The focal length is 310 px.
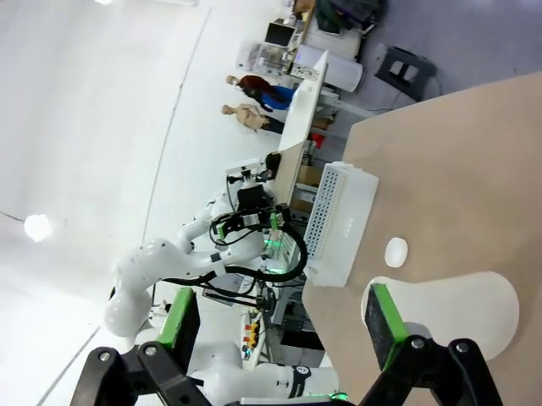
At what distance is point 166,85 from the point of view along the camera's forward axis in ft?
13.529

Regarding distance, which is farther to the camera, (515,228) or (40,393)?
(40,393)

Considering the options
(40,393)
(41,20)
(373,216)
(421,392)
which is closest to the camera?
(421,392)

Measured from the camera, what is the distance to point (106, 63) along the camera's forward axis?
3915 mm

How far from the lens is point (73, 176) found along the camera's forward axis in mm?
4083

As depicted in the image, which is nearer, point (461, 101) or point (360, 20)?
point (461, 101)

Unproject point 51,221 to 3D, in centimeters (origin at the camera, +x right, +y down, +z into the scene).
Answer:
(-362.9, 23.7, 409.6)

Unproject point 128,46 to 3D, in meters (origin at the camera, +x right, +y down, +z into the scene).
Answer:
(-2.243, -2.494, 3.929)

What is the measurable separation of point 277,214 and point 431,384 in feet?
1.721

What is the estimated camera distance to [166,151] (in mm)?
4272

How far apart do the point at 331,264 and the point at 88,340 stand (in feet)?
12.472

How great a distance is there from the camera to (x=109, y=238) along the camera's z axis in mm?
4295

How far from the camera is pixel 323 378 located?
79.8cm

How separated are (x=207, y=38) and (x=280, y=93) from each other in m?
1.556

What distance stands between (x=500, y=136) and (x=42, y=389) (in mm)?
3805

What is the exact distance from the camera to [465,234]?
0.356 m

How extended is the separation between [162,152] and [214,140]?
0.802 meters

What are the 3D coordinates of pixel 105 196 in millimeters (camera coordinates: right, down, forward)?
(-2564, -154, 4214)

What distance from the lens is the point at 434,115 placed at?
488 mm

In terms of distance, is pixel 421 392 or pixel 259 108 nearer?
pixel 421 392

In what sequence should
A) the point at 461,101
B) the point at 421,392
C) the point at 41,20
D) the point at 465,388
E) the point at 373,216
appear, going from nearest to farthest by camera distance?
the point at 465,388, the point at 421,392, the point at 461,101, the point at 373,216, the point at 41,20

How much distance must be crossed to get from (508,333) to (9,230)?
6.120 metres

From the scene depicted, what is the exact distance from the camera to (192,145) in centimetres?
431.5
